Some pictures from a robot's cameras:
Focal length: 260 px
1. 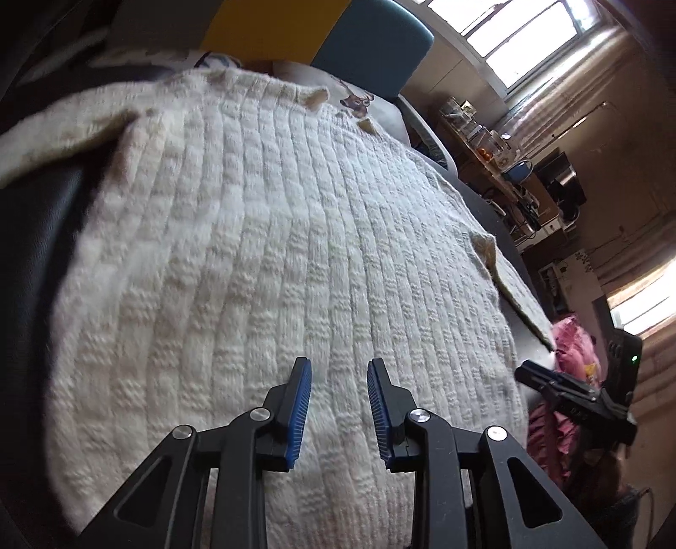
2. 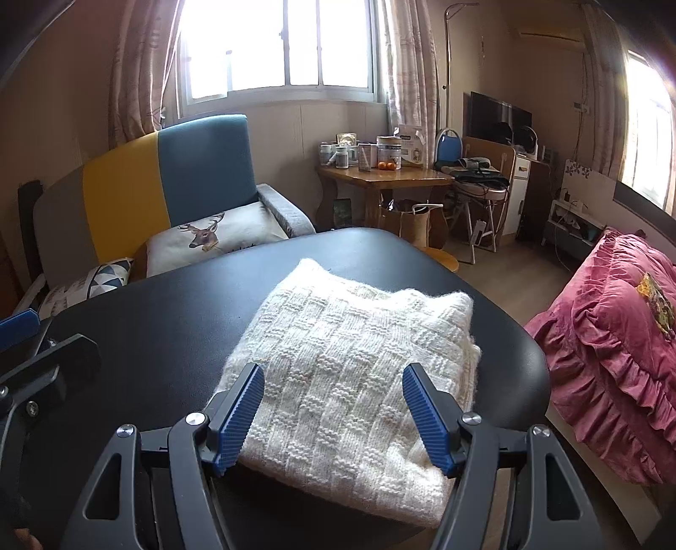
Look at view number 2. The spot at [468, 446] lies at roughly 6.2 cm from the camera.
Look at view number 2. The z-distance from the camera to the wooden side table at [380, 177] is 98.7 cm.
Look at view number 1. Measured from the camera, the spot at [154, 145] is 12.1 cm away.
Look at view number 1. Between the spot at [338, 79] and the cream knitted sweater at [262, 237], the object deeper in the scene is the spot at [338, 79].
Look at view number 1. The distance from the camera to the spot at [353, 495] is 11.0 cm.
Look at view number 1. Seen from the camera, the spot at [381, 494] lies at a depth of 11.8 cm.
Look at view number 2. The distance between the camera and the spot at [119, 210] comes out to 71.5 cm.
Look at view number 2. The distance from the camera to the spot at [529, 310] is 119.5 cm.
